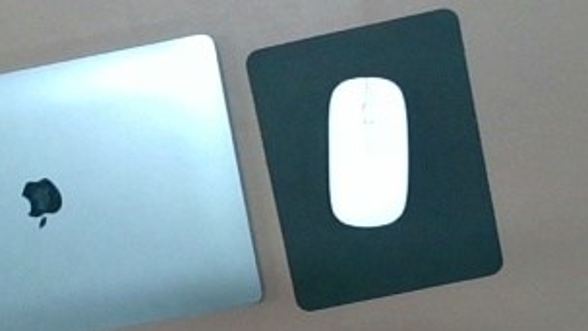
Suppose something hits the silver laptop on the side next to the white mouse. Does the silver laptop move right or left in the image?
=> Left
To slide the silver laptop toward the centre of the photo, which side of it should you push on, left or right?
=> Left
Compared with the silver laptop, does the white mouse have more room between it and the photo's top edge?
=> No
